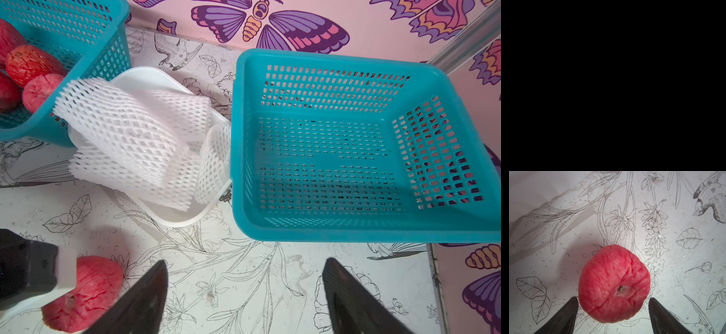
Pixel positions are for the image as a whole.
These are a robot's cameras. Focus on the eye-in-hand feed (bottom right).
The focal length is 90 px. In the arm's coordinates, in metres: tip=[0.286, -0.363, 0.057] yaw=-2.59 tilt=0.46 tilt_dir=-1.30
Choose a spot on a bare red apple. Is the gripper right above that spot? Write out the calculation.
Bare red apple: pixel (614, 284)
Where the gripper would land: (614, 302)
Error right in the image ≈ -0.002 m
Error up in the image ≈ 0.025 m
Image right, in the arm's axes = (cos(yaw), sin(yaw)) = (cos(-2.59), sin(-2.59)) = (-0.852, -0.524)
Image up, in the arm's axes = (-sin(yaw), cos(yaw)) = (0.524, -0.852)
Move = error right × image right + error up × image up = -0.002 × (-0.852, -0.524) + 0.025 × (0.524, -0.852) = (0.015, -0.020) m
Goal = tip + move = (0.286, -0.363) + (0.015, -0.020) = (0.301, -0.383) m
Distance to move = √(0.015² + (-0.020)²) = 0.025 m
Lined up (within 0.02 m)? 0.025 ≥ 0.02, so no
